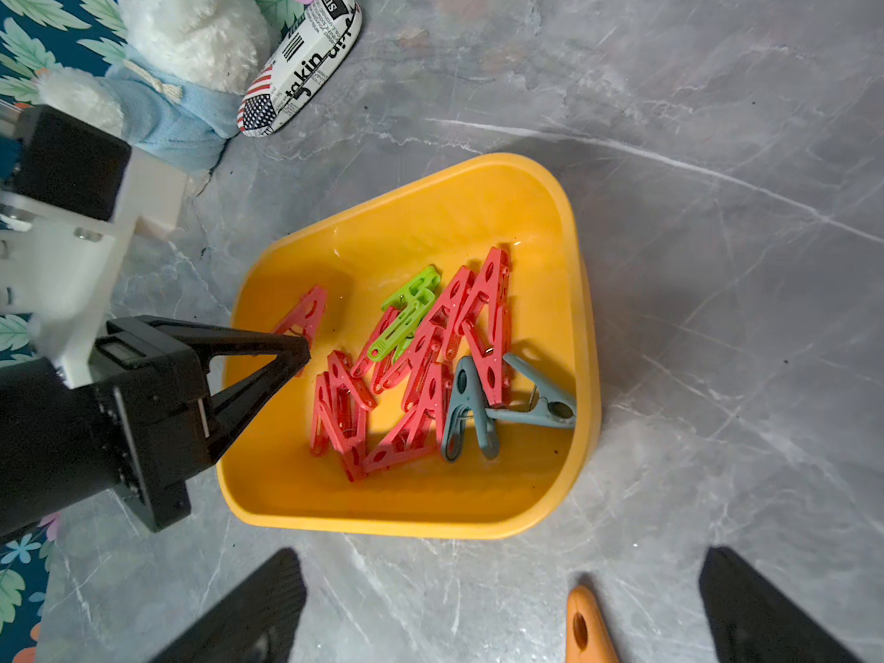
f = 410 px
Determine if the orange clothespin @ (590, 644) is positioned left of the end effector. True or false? False
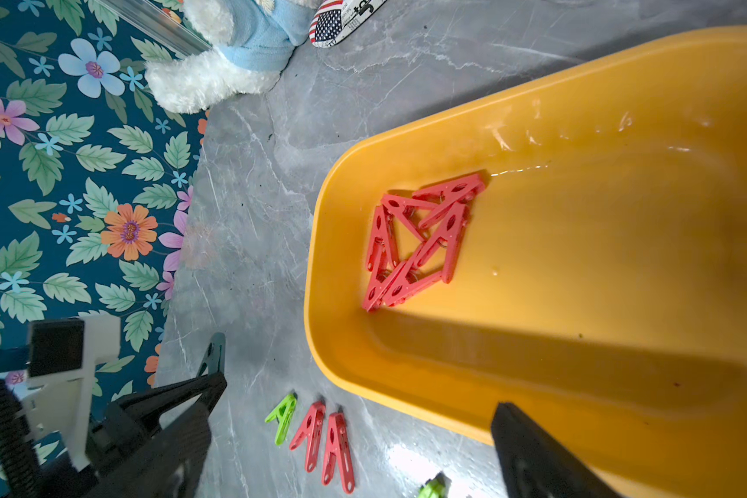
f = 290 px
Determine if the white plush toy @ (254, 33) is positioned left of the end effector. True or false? True
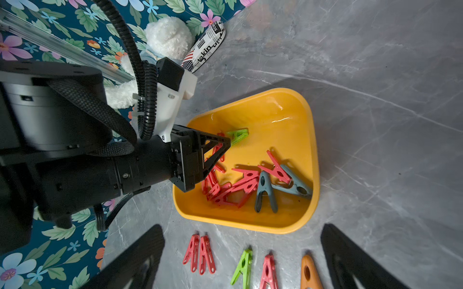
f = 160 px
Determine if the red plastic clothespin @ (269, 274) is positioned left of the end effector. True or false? False
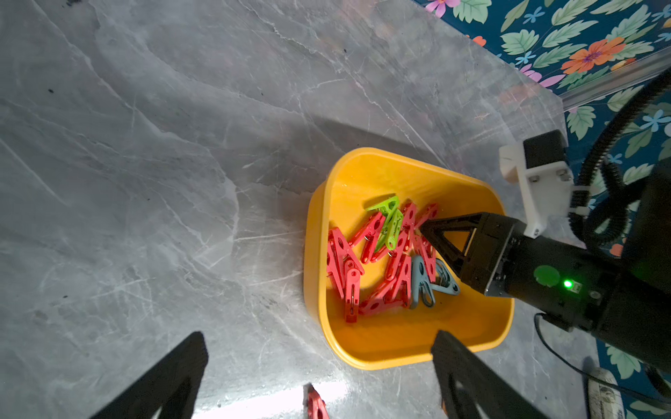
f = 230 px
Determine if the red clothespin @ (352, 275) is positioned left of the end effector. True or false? False
